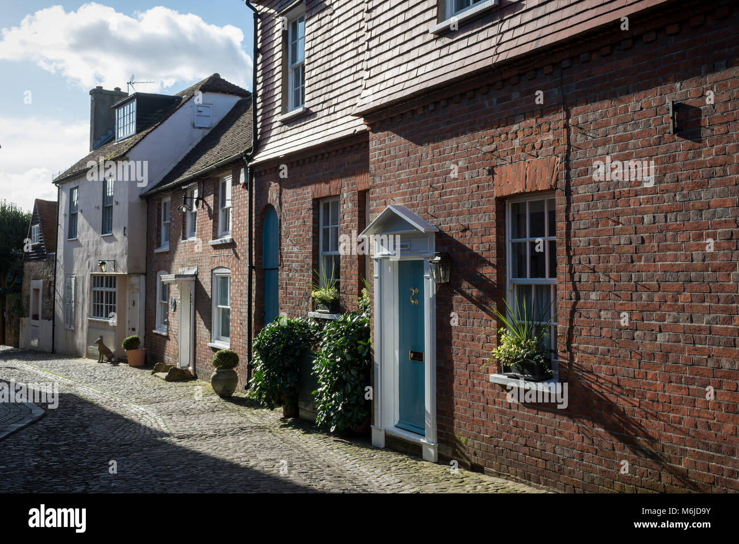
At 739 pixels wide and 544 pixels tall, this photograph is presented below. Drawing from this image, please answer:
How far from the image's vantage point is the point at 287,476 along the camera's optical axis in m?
7.39

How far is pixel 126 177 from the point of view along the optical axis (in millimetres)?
20594

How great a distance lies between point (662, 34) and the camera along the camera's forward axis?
18.2ft

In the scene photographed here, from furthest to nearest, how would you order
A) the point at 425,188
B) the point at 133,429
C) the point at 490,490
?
the point at 133,429 > the point at 425,188 > the point at 490,490

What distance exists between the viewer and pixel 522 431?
6.79 m

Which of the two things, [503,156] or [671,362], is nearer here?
[671,362]

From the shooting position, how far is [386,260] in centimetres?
896

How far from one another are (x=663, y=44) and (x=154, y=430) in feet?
30.7

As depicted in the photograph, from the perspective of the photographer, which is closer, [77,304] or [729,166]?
[729,166]

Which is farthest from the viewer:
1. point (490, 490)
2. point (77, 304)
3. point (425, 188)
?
point (77, 304)

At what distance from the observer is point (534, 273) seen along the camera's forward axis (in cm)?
698

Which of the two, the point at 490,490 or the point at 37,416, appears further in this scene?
the point at 37,416

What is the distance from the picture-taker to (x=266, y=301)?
13664mm

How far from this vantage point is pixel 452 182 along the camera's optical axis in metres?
7.81

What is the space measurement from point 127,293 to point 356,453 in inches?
615

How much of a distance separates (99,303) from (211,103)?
8653 mm

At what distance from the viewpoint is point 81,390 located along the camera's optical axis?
15.1 m

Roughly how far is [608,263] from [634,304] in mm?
473

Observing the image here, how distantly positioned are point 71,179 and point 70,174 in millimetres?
537

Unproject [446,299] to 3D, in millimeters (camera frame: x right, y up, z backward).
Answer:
(997, -360, -7871)

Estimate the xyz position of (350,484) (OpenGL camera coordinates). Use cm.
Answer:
(-22, -245, -704)

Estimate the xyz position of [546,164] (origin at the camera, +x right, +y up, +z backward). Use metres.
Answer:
(1.91, 1.16, -6.58)
